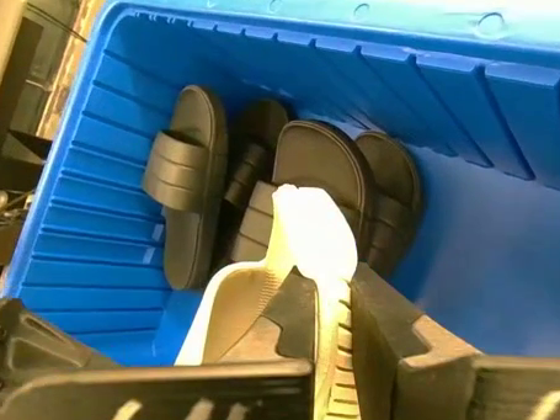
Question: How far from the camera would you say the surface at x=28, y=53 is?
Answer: Around 892 mm

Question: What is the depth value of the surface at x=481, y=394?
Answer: Around 41 mm

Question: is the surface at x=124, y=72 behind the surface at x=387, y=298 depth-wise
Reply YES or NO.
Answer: YES

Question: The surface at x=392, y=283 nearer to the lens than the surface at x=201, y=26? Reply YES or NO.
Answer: NO

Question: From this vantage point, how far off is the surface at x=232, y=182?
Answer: Around 439 mm

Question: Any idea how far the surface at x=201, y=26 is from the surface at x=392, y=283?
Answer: Around 272 mm

